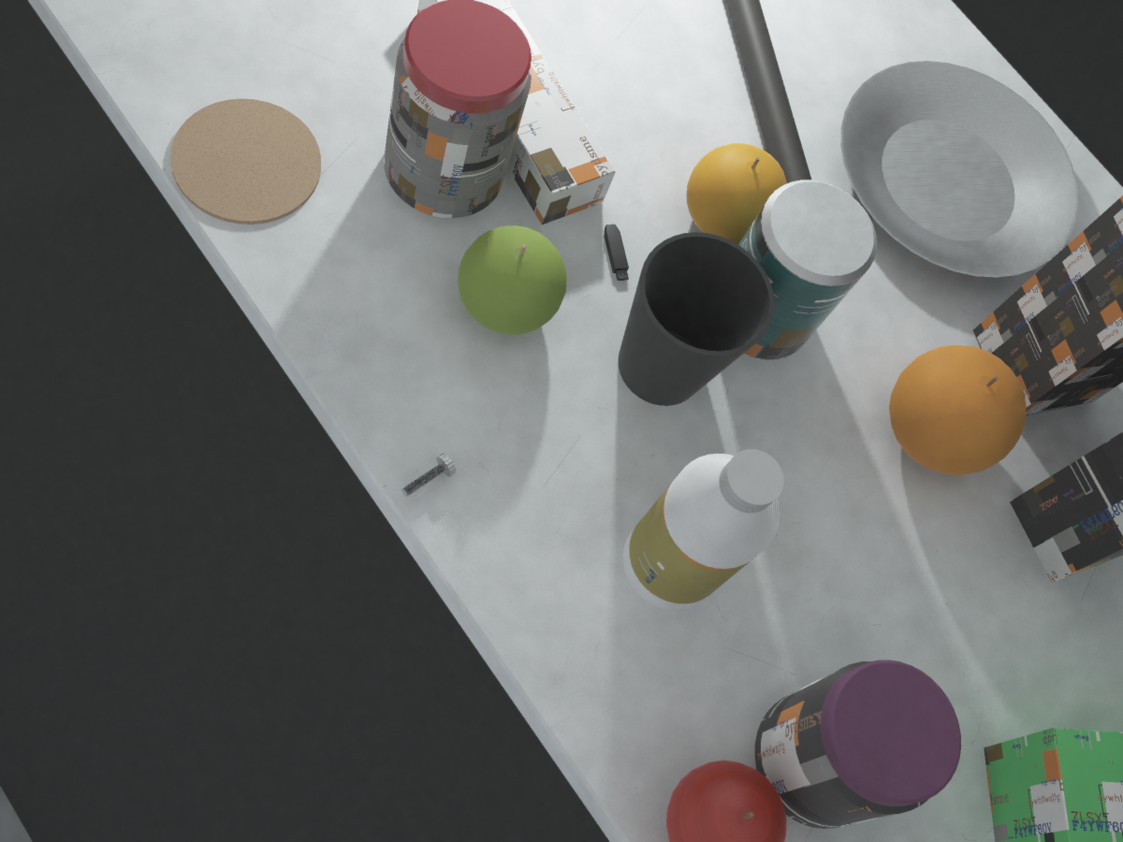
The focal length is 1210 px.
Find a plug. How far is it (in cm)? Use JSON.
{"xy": [616, 252], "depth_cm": 81.4}
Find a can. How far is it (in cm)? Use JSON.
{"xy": [808, 259], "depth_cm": 71.6}
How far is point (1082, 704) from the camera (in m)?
0.76
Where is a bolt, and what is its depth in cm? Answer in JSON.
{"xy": [431, 474], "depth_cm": 72.1}
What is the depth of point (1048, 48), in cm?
206.6
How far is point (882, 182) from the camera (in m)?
0.89
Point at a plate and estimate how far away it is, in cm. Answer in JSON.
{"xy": [959, 168], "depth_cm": 91.1}
